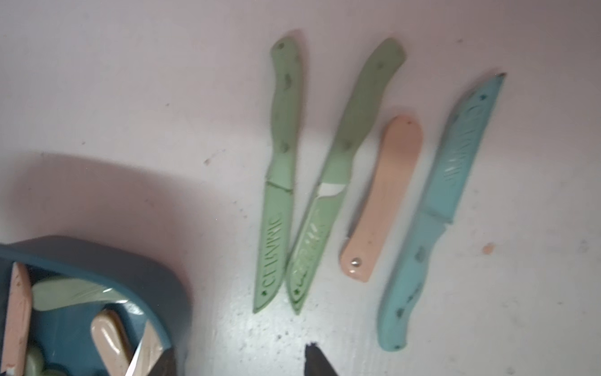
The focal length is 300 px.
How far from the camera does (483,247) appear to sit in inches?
8.63

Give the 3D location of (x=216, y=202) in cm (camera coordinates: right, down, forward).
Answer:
(-6.2, 1.0, 21.1)

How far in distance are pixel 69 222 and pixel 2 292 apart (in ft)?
0.23

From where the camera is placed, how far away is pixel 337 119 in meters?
0.21

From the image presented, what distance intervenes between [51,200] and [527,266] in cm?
33.9

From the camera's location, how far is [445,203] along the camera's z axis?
211 mm

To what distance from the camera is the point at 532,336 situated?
0.23 m

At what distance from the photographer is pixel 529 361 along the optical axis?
227mm

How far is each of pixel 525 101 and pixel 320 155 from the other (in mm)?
126

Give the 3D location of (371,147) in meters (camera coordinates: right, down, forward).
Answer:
(0.044, -0.024, 0.211)

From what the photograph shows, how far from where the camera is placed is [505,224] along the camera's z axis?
8.60 inches

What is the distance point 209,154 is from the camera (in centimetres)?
20.8

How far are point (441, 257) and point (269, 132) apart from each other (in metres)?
0.14

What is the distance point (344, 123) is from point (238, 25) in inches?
3.73

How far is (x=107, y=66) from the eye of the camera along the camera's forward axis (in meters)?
0.20

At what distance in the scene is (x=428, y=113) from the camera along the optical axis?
212 millimetres

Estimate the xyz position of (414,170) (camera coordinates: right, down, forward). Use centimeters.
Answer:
(7.1, -1.1, 21.3)

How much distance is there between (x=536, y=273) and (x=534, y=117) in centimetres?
9.1
